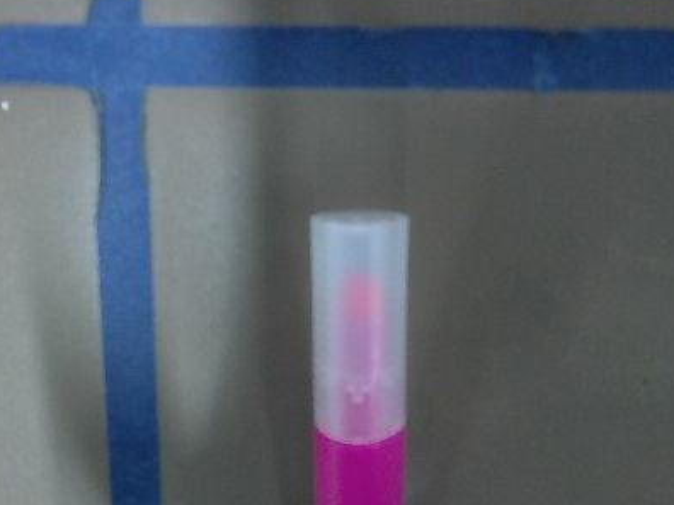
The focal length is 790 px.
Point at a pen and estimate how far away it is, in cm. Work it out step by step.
Pixel: (359, 245)
Edge pixels: (315, 459), (404, 459)
Size in pixels = 404 − 315 = 89 px
Actual size ≈ 1.5 cm
Distance from the camera = focal length × actual size / size in pixels = 790 × 1.5 / 89 = 13.3 cm
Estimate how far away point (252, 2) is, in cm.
13.2
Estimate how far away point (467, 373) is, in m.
0.147
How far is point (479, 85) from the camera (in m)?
0.134
